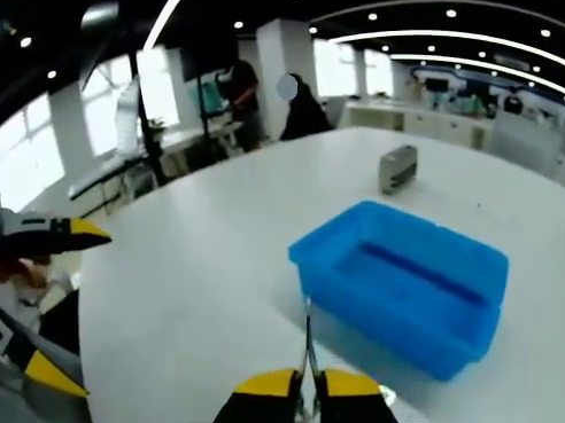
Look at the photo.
**Question:** Looking at this photo, what's the depth of the blue container at column 401, row 284 (feet)?
**Answer:** 0.7 feet

**Question:** Checking: how far is the spot at column 381, row 118 from my camera right now (feet)?
**Answer:** 10.0 feet

**Question:** What's the length of the vector from the blue container at column 401, row 284 to the spot at column 179, row 95 (feet)?
**Answer:** 14.0 feet

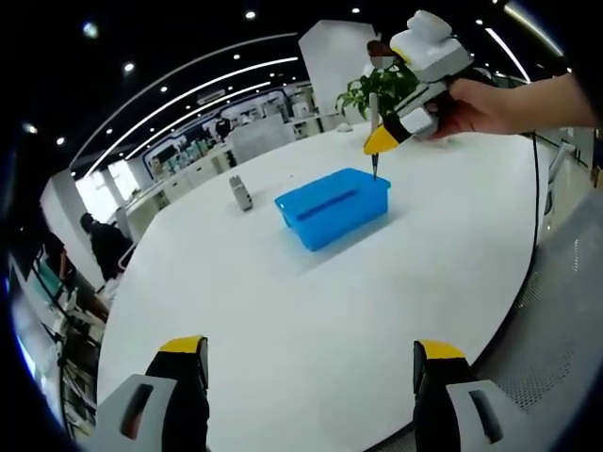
**Question:** Looking at this photo, what's the depth of the potted plant at column 377, row 89 (feet)?
**Answer:** 1.7 feet

**Question:** Checking: how far is the spot at column 447, row 118 from my camera right now (feet)?
**Answer:** 0.5 feet

**Question:** What's the length of the vector from the potted plant at column 377, row 89 to the spot at column 422, row 169 (feet)?
**Answer:** 1.2 feet

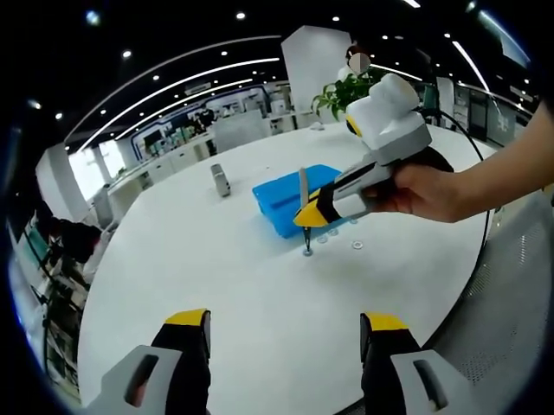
**Question:** Looking at this photo, what's the depth of the spot at column 415, row 236 (feet)?
**Answer:** 0.8 feet

**Question:** Checking: how far is the blue container at column 286, row 197 from my camera right now (feet)?
**Answer:** 1.3 feet

**Question:** What's the length of the vector from the blue container at column 286, row 197 to the spot at column 307, row 163 (feet)?
**Answer:** 0.7 feet

